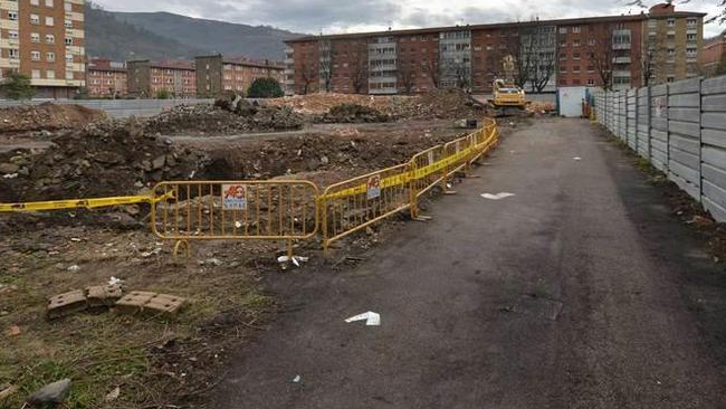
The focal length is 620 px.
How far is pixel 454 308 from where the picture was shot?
5.97 metres

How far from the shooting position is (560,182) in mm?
14841

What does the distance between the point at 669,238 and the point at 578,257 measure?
1.87 m

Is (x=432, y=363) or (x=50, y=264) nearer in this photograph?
(x=432, y=363)

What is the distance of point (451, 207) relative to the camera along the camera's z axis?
11745mm

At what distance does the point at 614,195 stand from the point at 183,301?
9699 millimetres

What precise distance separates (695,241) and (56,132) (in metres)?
34.8

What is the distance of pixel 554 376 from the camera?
441cm

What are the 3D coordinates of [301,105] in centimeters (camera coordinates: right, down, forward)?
(-560, -898, 5731)

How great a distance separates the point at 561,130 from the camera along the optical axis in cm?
3453

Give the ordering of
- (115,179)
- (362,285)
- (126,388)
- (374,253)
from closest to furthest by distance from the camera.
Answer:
(126,388) < (362,285) < (374,253) < (115,179)

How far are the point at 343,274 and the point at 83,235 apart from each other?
5288mm

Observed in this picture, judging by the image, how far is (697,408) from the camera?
151 inches

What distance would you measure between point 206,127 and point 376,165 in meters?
19.3

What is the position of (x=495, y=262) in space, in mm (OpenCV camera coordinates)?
(1643, 713, 7666)

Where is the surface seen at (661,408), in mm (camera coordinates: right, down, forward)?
(1898, 1295, 3866)

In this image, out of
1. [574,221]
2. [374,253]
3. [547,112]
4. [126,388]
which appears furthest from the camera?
[547,112]

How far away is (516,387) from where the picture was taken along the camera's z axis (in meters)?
4.26

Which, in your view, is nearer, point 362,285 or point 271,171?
point 362,285

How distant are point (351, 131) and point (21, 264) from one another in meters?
23.3

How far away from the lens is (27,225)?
11.7m

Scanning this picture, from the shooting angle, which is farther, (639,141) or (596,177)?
(639,141)

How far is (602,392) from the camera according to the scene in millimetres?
4117
